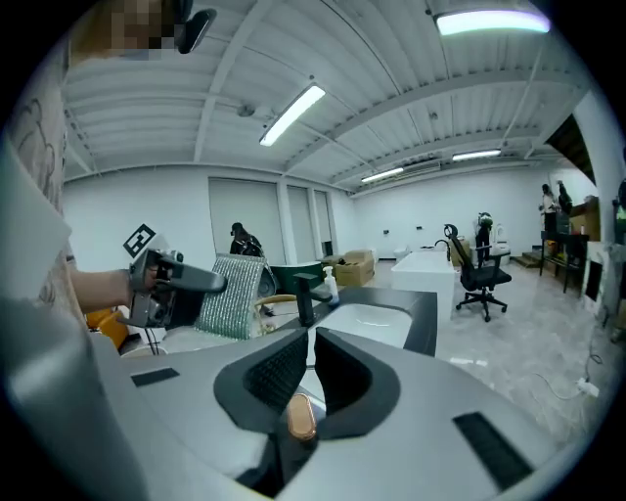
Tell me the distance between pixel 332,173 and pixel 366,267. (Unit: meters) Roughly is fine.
about 2.9 m
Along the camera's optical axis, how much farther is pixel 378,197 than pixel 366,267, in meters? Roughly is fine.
about 1.6 m
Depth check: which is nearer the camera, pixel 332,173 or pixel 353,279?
pixel 353,279
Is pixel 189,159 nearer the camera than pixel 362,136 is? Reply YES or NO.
YES
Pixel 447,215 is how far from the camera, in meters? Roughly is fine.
about 3.4 m
